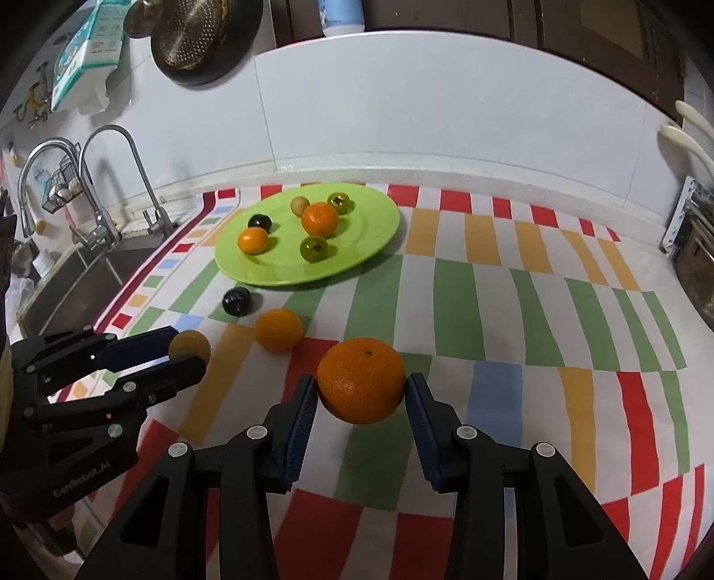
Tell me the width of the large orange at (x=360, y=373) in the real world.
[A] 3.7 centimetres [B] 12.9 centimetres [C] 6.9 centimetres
A

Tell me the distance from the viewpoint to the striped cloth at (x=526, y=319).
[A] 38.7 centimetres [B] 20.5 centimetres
B

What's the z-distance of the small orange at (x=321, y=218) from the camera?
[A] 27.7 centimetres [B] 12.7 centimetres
A

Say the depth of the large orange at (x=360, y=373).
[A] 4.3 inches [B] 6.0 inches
A

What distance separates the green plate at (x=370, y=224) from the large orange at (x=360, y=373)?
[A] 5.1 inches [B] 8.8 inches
B

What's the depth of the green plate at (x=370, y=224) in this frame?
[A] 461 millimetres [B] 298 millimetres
B

